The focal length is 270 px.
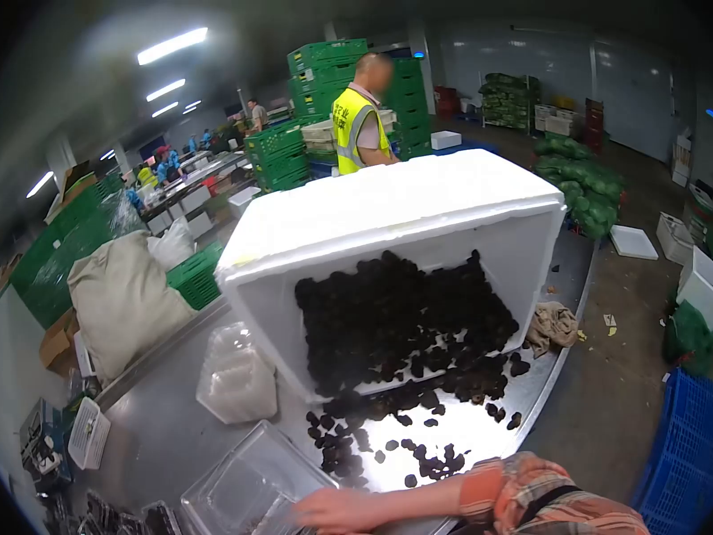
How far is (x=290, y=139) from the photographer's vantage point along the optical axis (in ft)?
6.12

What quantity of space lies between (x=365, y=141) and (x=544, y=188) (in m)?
1.00

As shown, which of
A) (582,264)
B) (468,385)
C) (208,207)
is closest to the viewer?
(468,385)

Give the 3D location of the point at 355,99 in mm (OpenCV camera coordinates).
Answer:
(-12, -833, 1178)

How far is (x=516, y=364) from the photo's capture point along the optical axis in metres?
0.60

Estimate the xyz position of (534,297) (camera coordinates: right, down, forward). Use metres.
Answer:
(0.385, 0.064, 0.501)

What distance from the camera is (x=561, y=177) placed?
2.09 metres

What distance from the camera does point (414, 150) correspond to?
9.760ft

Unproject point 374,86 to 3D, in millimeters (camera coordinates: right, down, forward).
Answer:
(82, -892, 1137)

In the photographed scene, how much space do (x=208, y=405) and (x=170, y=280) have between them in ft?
5.70

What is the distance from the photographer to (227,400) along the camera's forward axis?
0.55 meters

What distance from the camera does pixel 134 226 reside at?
1.79 m

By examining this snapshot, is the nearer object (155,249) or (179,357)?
(179,357)

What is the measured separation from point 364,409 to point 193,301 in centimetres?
174.0

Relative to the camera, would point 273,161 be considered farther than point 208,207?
No

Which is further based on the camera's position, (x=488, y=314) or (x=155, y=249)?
(x=155, y=249)

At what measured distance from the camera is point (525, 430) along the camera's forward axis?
0.43 metres

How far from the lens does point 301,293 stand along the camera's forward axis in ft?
2.46

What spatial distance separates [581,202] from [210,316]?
9.320 feet

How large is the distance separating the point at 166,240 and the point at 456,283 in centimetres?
243.5

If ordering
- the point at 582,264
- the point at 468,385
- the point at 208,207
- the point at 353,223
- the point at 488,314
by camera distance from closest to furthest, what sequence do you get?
the point at 353,223 → the point at 468,385 → the point at 488,314 → the point at 582,264 → the point at 208,207

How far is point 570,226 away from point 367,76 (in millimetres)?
2098

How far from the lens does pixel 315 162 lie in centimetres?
180.7
